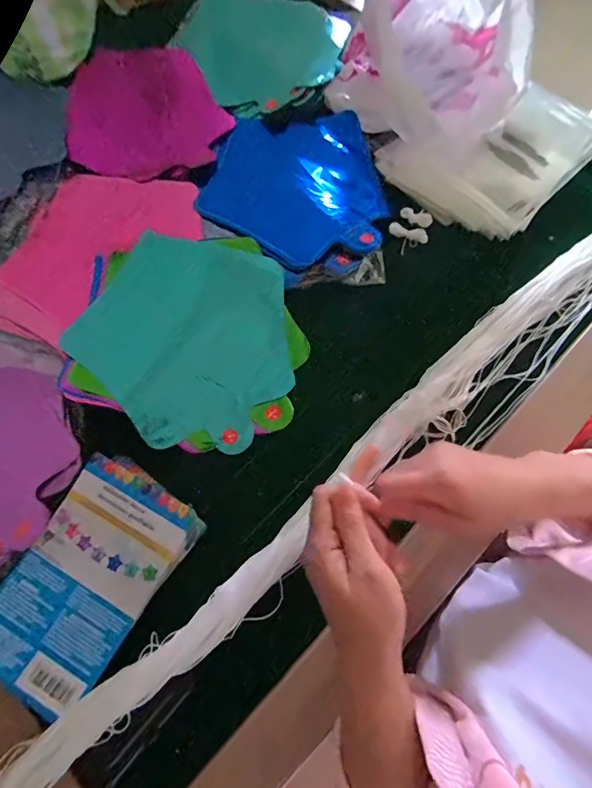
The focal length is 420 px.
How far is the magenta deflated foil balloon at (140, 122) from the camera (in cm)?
55.4
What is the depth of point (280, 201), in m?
0.506
